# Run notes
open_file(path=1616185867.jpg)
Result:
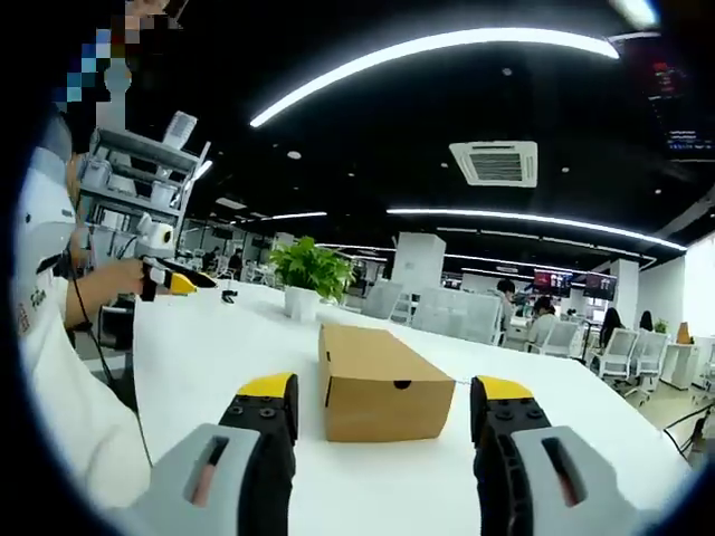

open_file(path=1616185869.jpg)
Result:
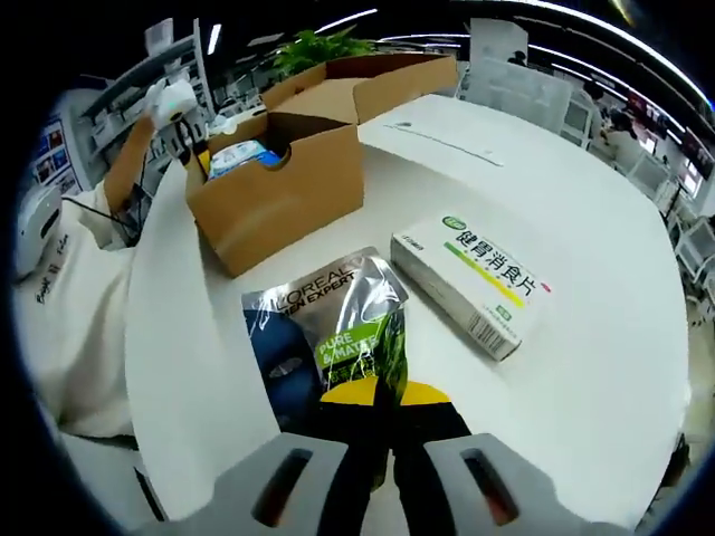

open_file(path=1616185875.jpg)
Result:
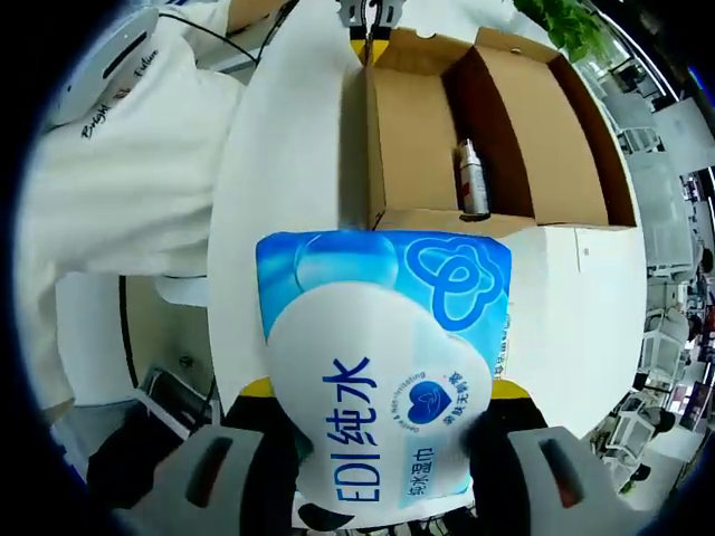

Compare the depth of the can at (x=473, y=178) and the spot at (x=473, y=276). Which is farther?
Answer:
The can at (x=473, y=178).
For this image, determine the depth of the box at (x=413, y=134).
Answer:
~0.26 metres.
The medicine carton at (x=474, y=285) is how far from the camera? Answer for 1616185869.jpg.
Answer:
~0.14 metres.
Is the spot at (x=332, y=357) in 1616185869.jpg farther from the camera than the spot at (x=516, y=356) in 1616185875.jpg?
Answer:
No.
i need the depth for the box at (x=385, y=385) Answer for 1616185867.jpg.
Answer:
~0.24 metres.
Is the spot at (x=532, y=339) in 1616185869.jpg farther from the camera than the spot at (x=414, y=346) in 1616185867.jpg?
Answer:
No.
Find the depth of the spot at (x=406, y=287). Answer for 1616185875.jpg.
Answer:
~0.07 metres.
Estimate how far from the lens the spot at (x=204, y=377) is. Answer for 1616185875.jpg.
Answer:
~0.82 metres.
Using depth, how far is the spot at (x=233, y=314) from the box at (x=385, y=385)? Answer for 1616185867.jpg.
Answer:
~0.70 metres.
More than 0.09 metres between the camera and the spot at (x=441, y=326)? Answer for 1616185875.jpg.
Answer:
No.
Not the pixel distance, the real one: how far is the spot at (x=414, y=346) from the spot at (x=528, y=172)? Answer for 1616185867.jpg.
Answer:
~2.46 metres.
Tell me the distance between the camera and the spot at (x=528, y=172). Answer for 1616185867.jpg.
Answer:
~2.08 metres.
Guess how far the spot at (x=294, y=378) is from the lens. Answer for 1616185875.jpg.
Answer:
~0.06 metres.
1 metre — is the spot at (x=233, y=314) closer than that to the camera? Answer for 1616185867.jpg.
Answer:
Yes.
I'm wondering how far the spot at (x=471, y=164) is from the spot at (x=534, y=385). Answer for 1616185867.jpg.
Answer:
~2.51 metres.
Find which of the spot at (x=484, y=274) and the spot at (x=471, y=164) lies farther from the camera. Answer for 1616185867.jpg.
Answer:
The spot at (x=484, y=274).
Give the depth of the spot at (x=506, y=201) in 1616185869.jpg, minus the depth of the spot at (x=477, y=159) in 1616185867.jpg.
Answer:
-1.95 metres.
